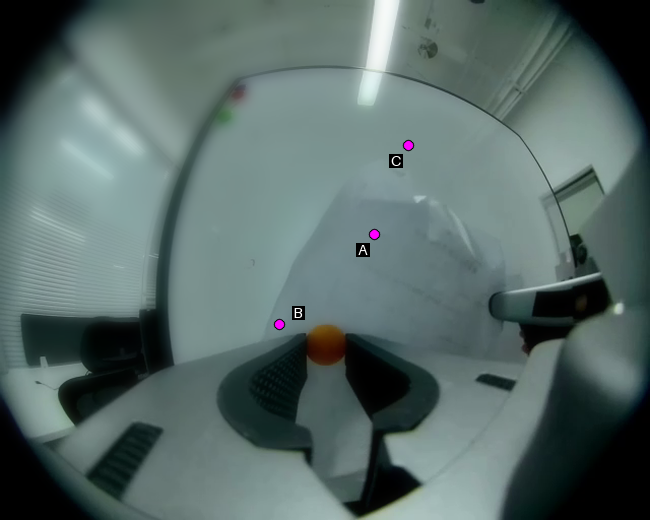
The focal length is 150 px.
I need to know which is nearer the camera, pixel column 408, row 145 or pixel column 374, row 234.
pixel column 374, row 234

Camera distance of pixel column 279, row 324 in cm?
11.7

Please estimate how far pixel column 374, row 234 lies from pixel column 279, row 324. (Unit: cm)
11.2

